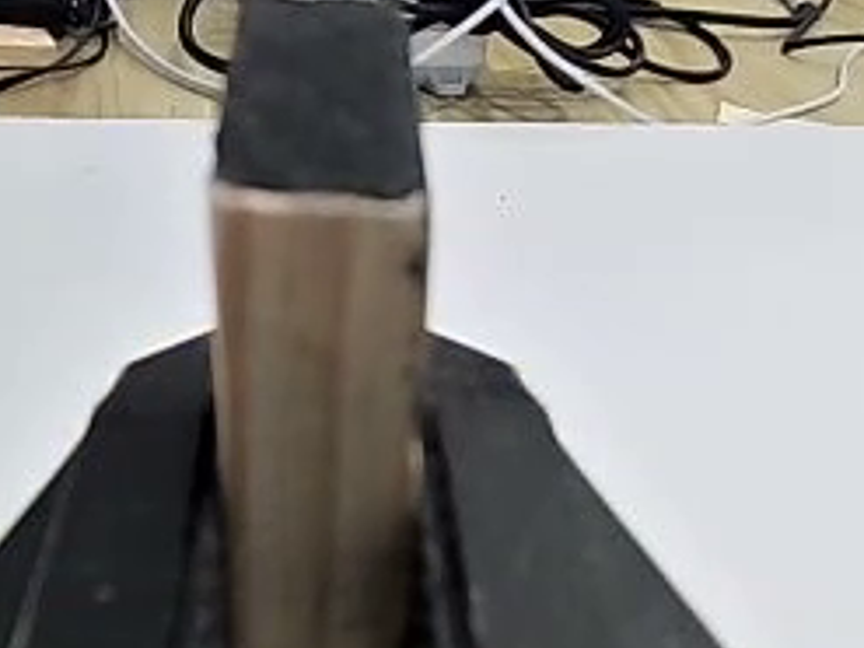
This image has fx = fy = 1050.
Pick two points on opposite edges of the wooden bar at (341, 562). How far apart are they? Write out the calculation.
True size ≈ 1.2 cm
Edge pixels: (232, 562), (407, 562)
Apparent size = 407 - 232 = 175 px
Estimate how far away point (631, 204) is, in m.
0.336
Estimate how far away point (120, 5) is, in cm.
47.9
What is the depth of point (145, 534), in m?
0.066
